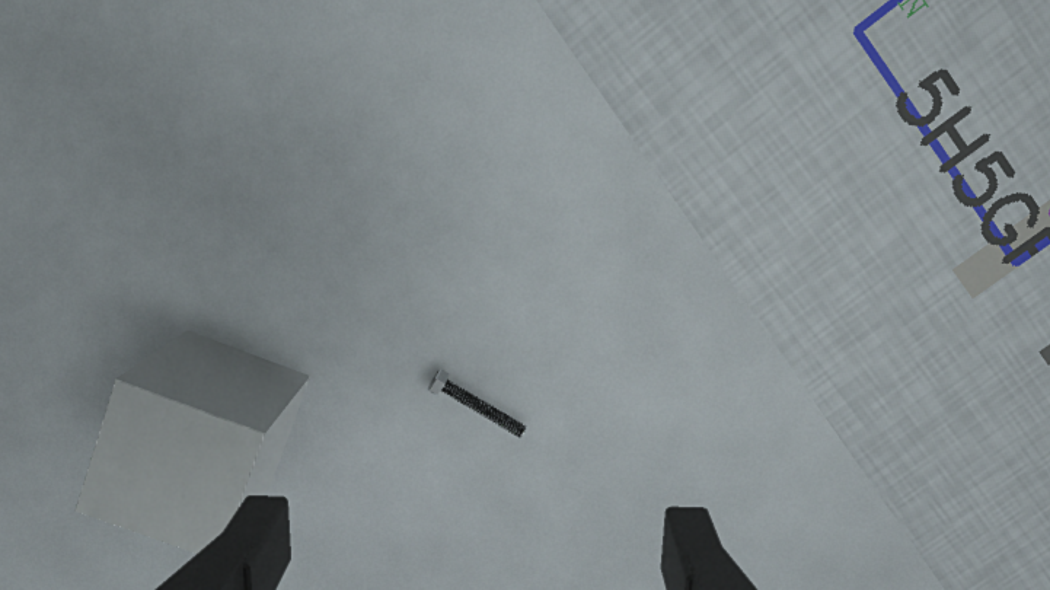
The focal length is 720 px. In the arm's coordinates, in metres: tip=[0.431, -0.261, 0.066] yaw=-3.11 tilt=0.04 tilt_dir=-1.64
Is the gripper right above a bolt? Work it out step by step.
Bolt: at (475, 404)
Spot straight below the gripper: (499, 342)
Gap right in the picture ≈ -0.008 m
Gap up in the picture ≈ -0.020 m
Picture right, in the arm's axes = (cos(yaw), sin(yaw)) = (cos(-3.11), sin(-3.11)) = (-1.000, -0.032)
Picture up, in the arm's axes = (-sin(yaw), cos(yaw)) = (0.032, -1.000)
Move = gap right · picture right + gap up · picture up = -0.008 · (-1.000, -0.032) + (-0.020) · (0.032, -1.000) = (0.007, 0.020) m
Goal = tip + move = (0.431, -0.261) + (0.007, 0.020) = (0.438, -0.241) m
Distance to move = √(0.007² + 0.020²) = 0.021 m
Lined up (within 0.02 m)? 0.021 ≥ 0.02, so no
